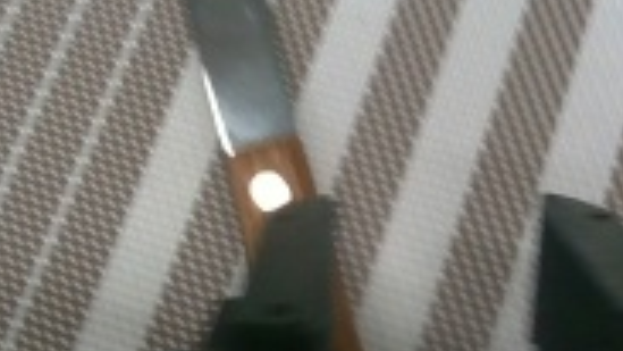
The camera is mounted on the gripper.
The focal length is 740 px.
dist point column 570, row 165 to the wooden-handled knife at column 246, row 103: 6 centimetres
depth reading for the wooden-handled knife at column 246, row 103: 13 centimetres
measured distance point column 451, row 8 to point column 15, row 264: 9 centimetres
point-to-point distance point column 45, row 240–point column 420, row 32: 8 centimetres
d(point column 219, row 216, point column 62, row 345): 4 centimetres
